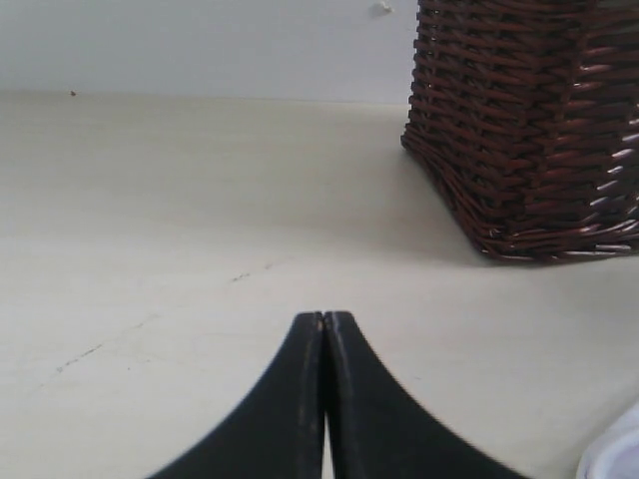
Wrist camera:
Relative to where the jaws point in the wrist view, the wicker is 0.6 centimeters up.
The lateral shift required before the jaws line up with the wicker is 14.6 centimeters to the right.
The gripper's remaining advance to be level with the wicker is 25.6 centimeters.
